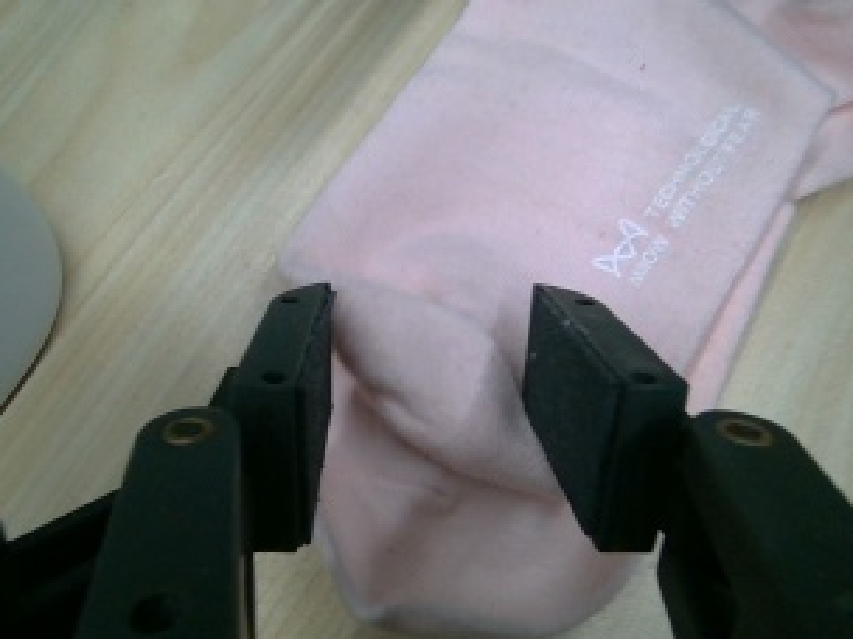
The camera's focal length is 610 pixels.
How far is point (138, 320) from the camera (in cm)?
13.1
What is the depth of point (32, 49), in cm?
15.1
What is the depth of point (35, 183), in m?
0.14
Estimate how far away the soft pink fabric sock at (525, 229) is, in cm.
12.1
